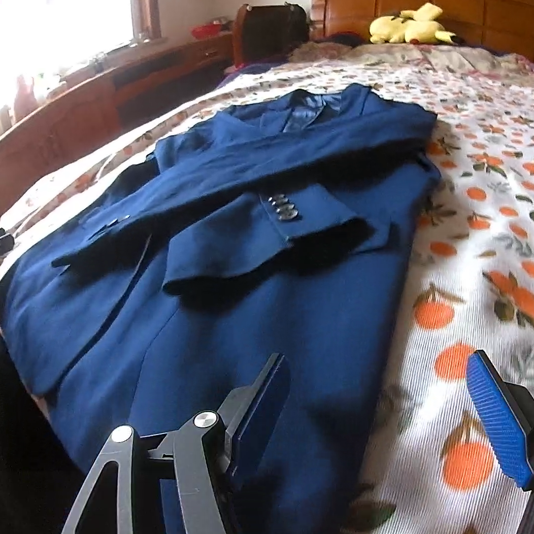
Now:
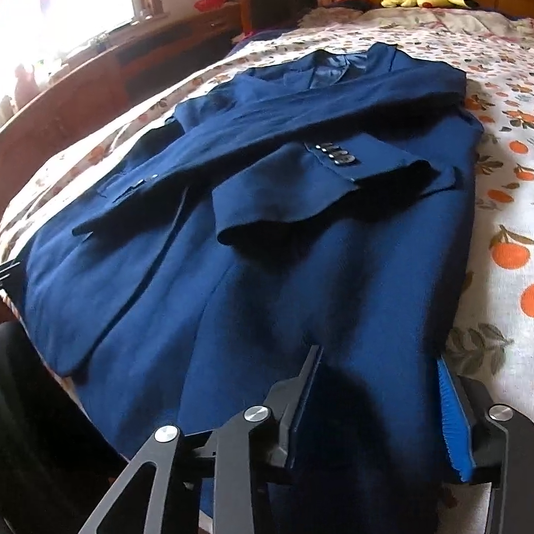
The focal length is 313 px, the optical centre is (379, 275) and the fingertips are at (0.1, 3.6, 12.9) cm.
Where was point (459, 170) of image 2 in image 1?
[397, 226]
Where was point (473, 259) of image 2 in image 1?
[399, 318]
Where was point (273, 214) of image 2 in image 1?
[213, 270]
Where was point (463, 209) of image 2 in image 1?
[396, 266]
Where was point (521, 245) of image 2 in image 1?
[447, 304]
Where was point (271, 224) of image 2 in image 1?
[209, 279]
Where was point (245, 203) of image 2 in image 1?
[190, 257]
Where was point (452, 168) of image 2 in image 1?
[388, 224]
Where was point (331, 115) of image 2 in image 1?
[289, 165]
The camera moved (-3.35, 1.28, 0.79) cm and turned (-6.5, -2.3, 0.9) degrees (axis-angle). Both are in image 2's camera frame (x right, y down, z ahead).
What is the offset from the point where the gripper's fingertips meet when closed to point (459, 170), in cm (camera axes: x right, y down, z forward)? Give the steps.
In image 1: (397, 226)
Lens distortion: too large to triangulate
Depth ≈ 19.2 cm
Right of the camera ≈ 5.2 cm
Down from the camera ≈ -6.9 cm
Offset = (right, down, depth) - fingertips = (5.2, -6.9, 19.2) - (0.1, 3.6, 12.9) = (5.1, -10.5, 6.3) cm
Between the fingers? no
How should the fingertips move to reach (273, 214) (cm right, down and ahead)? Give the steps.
In image 1: (213, 270)
Lens distortion: too large to triangulate
Depth ≈ 15.9 cm
Right of the camera ≈ -5.7 cm
Down from the camera ≈ -3.3 cm
Offset = (right, down, depth) - fingertips = (-5.7, -3.3, 15.9) - (0.1, 3.6, 12.9) = (-5.8, -6.9, 3.0) cm
Between the fingers? no
